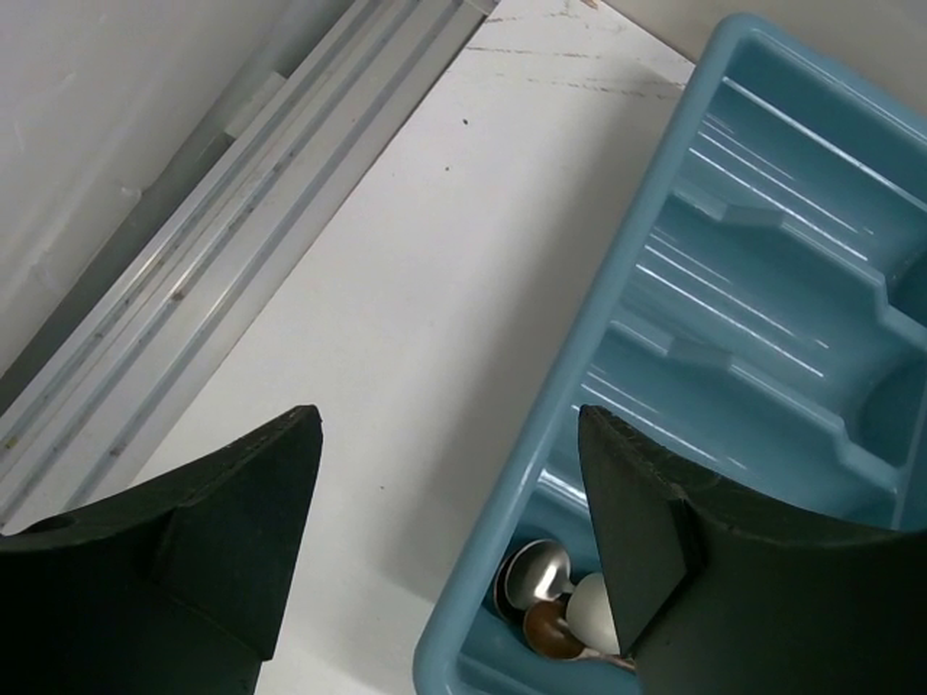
Report the distance the tray at x=751, y=325 lies ahead of the fingertips along the gripper's heading.
22.0cm along the approach axis.
Sideways, where's the copper spoon at x=548, y=636 compared to the fingertips?
Something like 5.5cm to the right.
The gripper needs to line up with the tray at x=751, y=325; what side-to-side move does that take?
Best guess: 23.3cm to the right.
